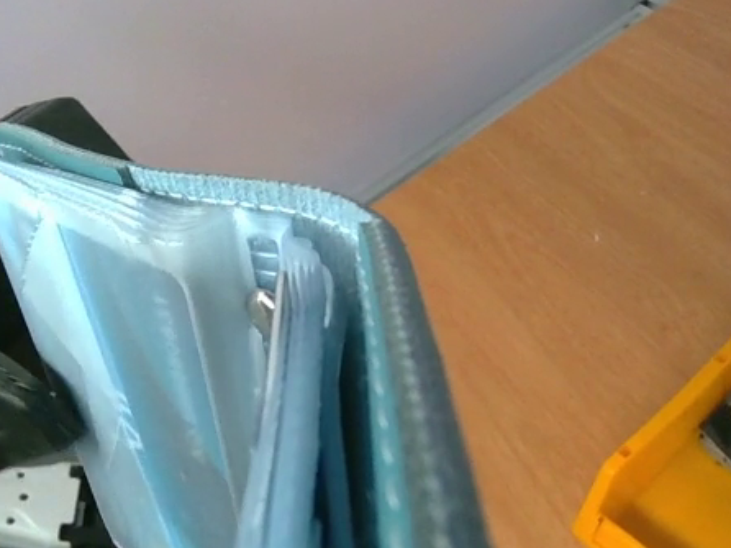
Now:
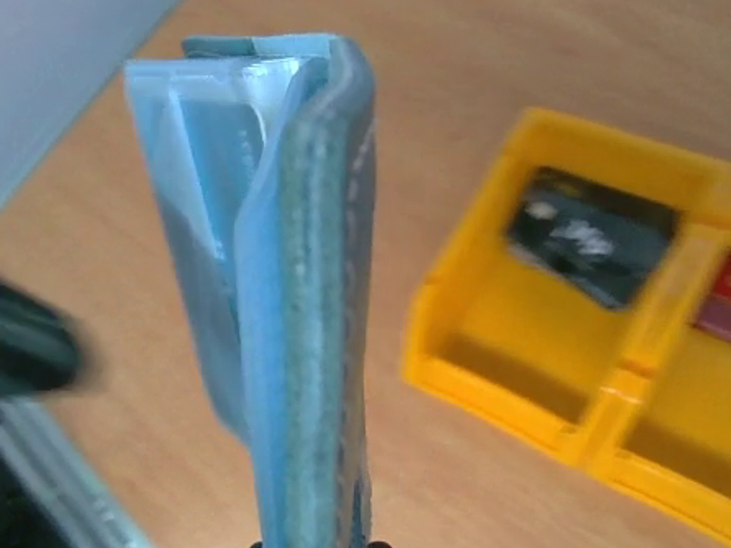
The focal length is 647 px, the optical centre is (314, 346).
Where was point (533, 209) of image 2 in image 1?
out of view
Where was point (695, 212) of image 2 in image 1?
out of view
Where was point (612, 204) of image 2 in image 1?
out of view
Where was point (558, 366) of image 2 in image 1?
out of view
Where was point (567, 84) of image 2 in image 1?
out of view
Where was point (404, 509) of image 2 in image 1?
out of view
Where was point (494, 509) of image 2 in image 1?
out of view
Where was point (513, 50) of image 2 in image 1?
out of view
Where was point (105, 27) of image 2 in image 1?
[372, 163]
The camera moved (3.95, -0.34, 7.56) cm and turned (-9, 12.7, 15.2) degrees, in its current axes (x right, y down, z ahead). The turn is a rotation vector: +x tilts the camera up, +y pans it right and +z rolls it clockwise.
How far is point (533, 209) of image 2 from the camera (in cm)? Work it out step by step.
In image 1: out of view, so can't triangulate
Depth ≈ 40.6 cm
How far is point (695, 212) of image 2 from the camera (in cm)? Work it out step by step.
In image 1: out of view, so can't triangulate
Depth ≈ 33.5 cm
